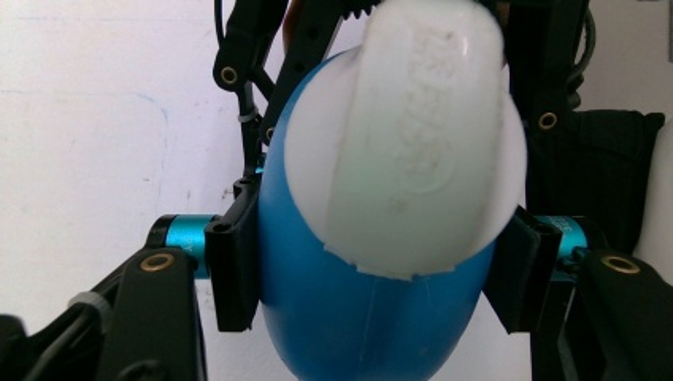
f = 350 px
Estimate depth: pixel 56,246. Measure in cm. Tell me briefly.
Looks like 28.3 cm.
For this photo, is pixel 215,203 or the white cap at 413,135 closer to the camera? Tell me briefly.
Going with the white cap at 413,135.
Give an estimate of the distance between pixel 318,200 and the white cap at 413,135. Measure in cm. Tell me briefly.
Straight line: 2.2 cm.
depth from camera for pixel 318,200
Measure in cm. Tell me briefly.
Depth: 6.8 cm.
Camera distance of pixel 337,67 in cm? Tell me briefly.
Somewhere near 7.5 cm.
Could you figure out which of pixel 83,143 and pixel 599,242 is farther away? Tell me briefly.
Pixel 83,143 is deeper.
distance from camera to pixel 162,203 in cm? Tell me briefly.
Close to 28.5 cm.
